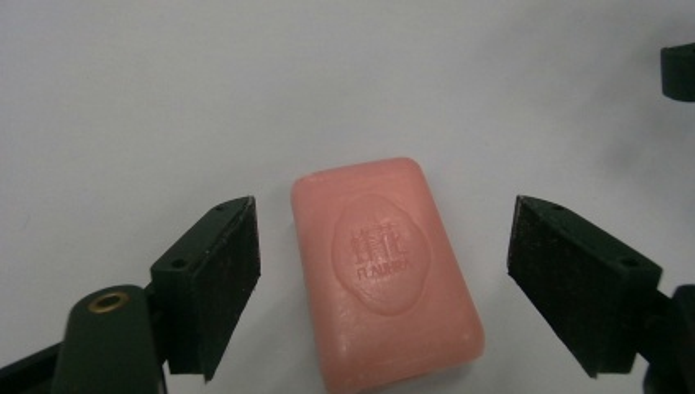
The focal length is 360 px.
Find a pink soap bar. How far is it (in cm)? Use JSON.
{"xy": [394, 316], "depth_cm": 10.9}
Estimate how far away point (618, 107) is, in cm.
18.7
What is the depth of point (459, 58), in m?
0.20
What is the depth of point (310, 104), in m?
0.19
